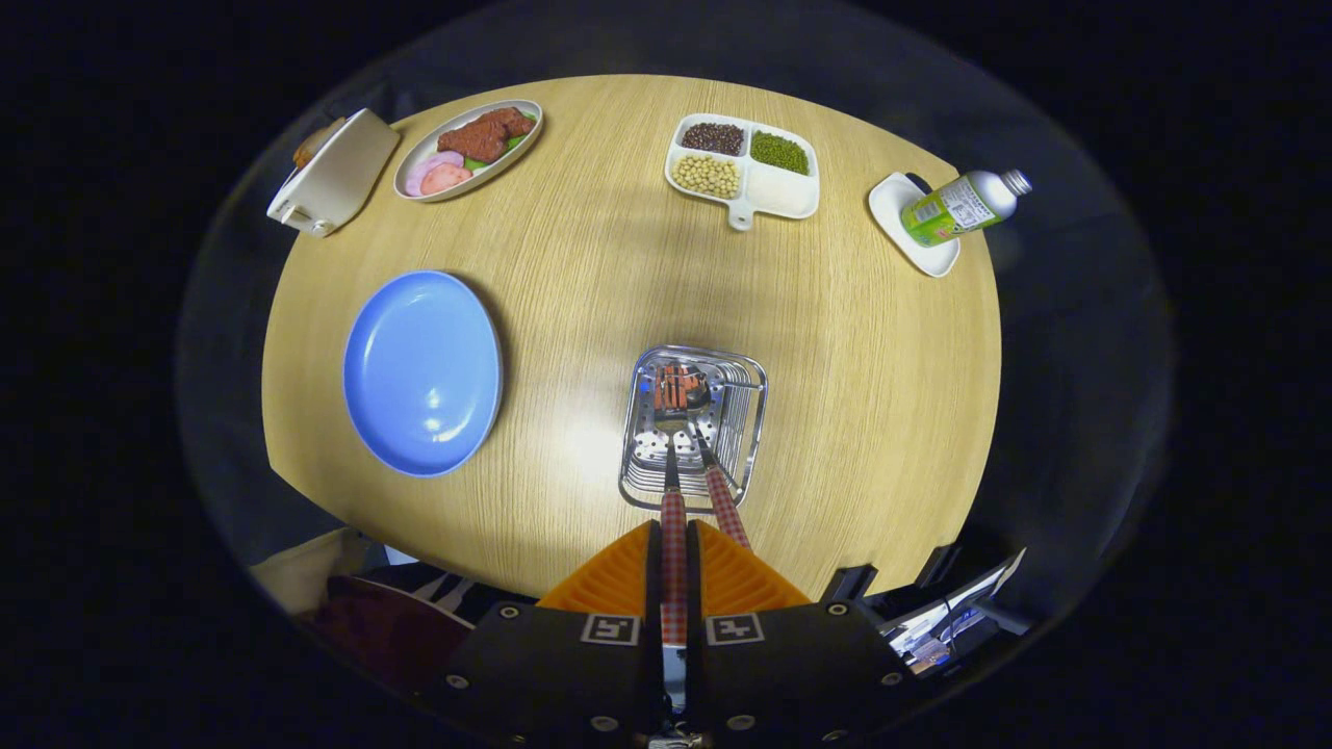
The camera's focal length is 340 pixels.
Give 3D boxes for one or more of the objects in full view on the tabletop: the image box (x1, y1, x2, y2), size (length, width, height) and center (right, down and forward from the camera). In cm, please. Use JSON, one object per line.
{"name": "white divided tray", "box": [664, 113, 820, 231], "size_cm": [18.8, 15.5, 1.7], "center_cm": [7.7, -24.2, 27.5]}

